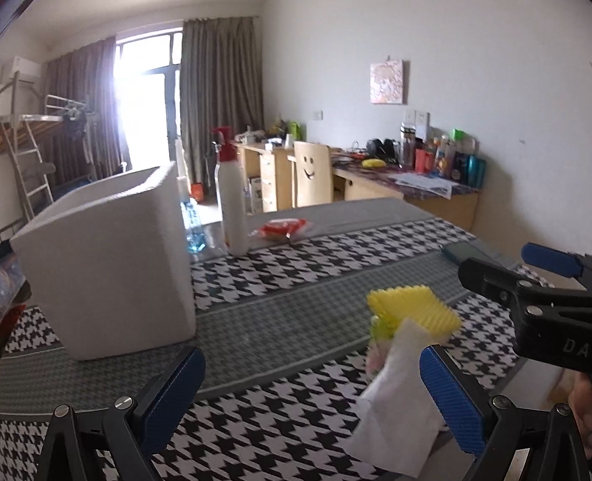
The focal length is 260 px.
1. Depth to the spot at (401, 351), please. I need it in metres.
around 0.17 m
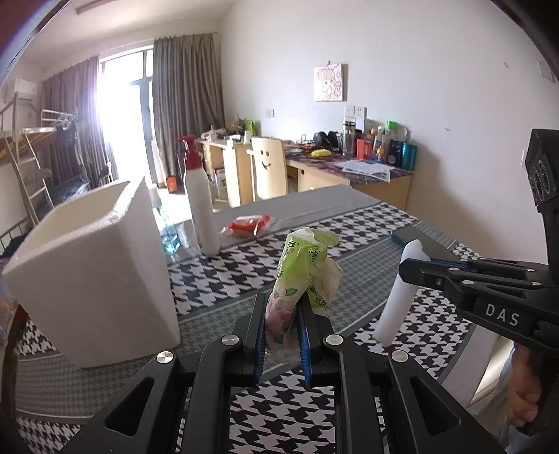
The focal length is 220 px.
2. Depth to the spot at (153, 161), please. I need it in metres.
around 3.03 m
